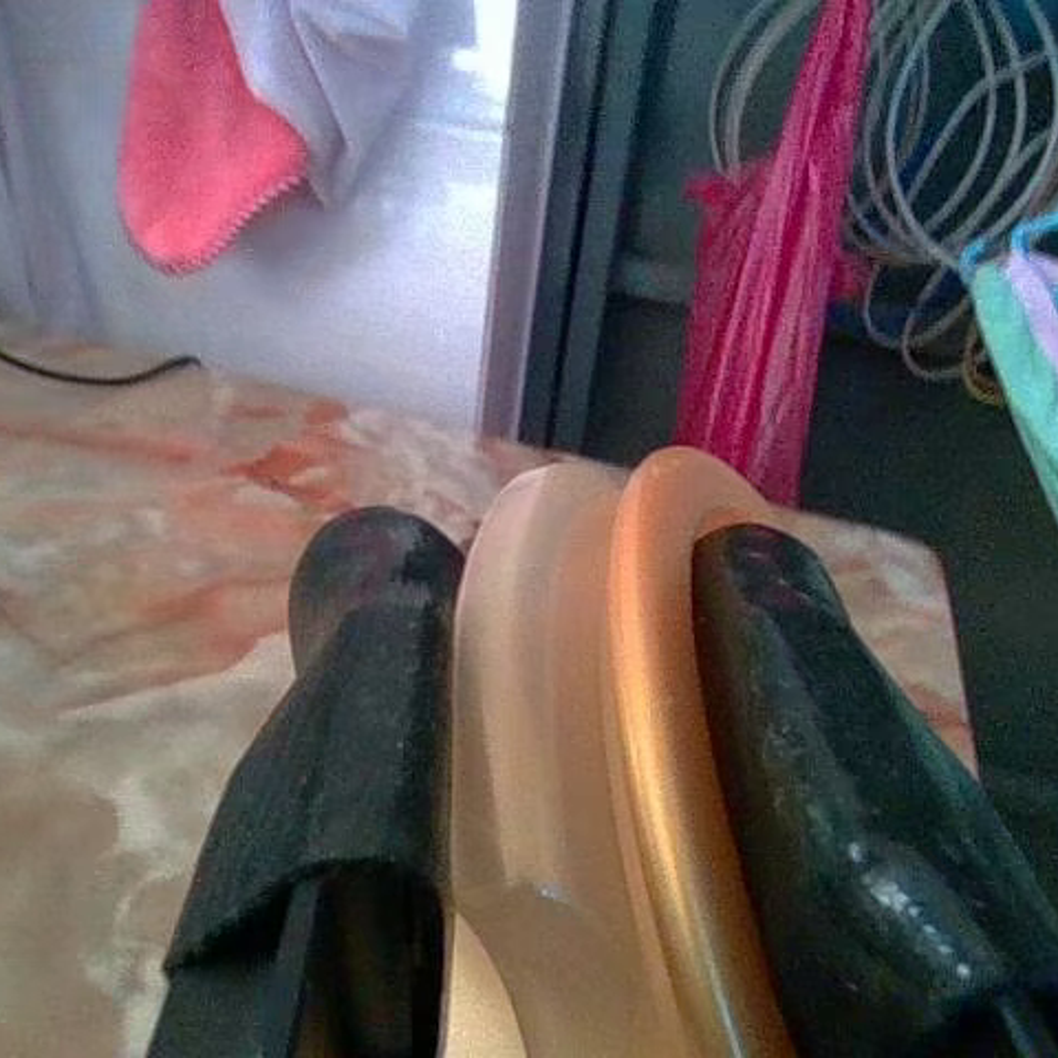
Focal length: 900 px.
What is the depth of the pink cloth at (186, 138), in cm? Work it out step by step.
Actual span ~ 11.3 cm
Edges: (133, 53), (241, 227)
Span in pixels = sqrt((241 - 133)**2 + (227 - 53)**2) = 205 px
Distance from the camera = focal length * actual span / span in pixels = 900 * 11.3 / 205 = 49.6 cm
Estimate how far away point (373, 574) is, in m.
0.09
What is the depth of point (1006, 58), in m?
0.51
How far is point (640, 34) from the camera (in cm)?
57.4
